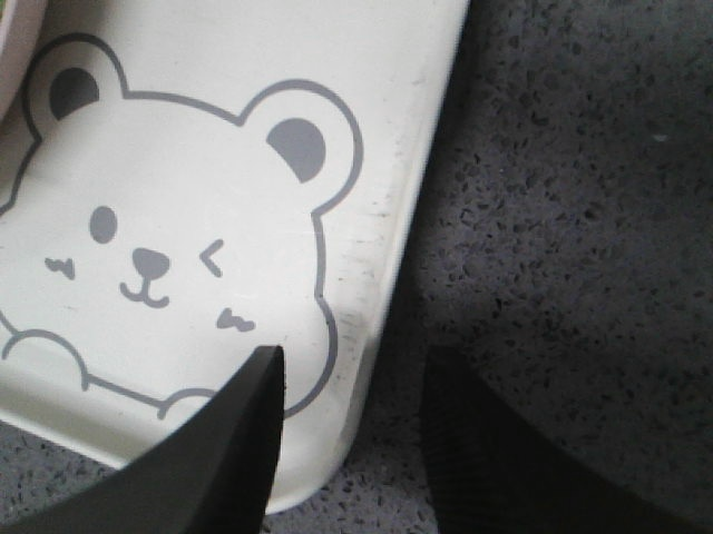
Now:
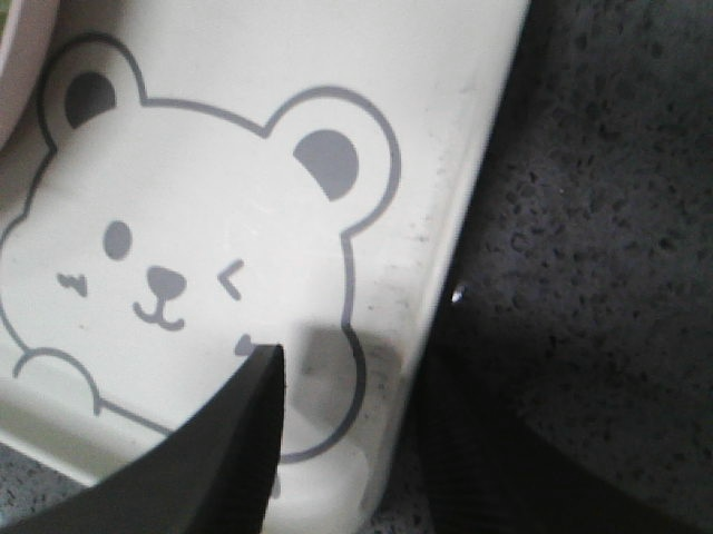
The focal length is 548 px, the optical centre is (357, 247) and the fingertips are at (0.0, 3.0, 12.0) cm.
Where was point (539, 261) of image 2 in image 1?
[485, 233]
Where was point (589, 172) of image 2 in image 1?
[524, 154]
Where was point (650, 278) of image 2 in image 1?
[577, 245]
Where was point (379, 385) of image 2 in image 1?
[349, 348]
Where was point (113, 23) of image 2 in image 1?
[95, 25]
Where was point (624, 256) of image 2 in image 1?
[555, 226]
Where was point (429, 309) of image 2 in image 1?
[391, 279]
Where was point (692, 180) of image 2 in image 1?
[608, 158]
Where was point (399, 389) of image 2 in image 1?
[367, 351]
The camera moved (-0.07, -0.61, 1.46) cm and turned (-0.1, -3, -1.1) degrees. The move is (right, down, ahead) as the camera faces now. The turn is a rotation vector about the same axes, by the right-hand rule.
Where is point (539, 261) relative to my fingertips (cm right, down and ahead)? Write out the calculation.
Same point in image 1: (485, 233)
Lens distortion: small
Corrected for the turn = (485, 233) rotated by (0.1, 3, 1.1) degrees = (516, 235)
Disparity in y = 235 - 261 = -26 px
Pixels from centre = 235 - 247 = -12 px
Depth = (focal length * move down - pixels from centre * move ahead) / disparity = (548 * (-0.61) - (-12) * 1.46) / (-26) = (-334.28 - (-17.52)) / (-26) = -316.76 / (-26) = 12.2 cm
Right of the camera = (x - centre x) * depth / focal length = (539 - 357) * 12.2 / 548 = 4.1 cm
Down from the camera = (y - centre y) * depth / focal length = (261 - 247) * 12.2 / 548 = 0.3 cm
Offset = (right, down, depth) - fingertips = (4.1, 0.3, 12.2) - (0.0, 3.0, 12.0) = (4.1, -2.7, 0.2) cm
Is that point where the fingertips would close? no
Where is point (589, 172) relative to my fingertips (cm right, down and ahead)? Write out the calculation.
Same point in image 1: (524, 154)
Lens distortion: small
Corrected for the turn = (524, 154) rotated by (0.1, 3, 1.1) degrees = (558, 155)
Disparity in x = 558 - 589 = -31 px
Pixels from centre = 558 - 357 = 201 px
Depth = (focal length * move right - pixels from centre * move ahead) / disparity = (548 * (-0.07) - 201 * 1.46) / (-31) = (-38.36 - 293.46) / (-31) = -331.82 / (-31) = 10.7 cm
Right of the camera = (x - centre x) * depth / focal length = (589 - 357) * 10.7 / 548 = 4.5 cm
Down from the camera = (y - centre y) * depth / focal length = (172 - 247) * 10.7 / 548 = -1.5 cm
Offset = (right, down, depth) - fingertips = (4.5, -1.5, 10.7) - (0.0, 3.0, 12.0) = (4.5, -4.5, -1.3) cm
Is that point where the fingertips would close? no
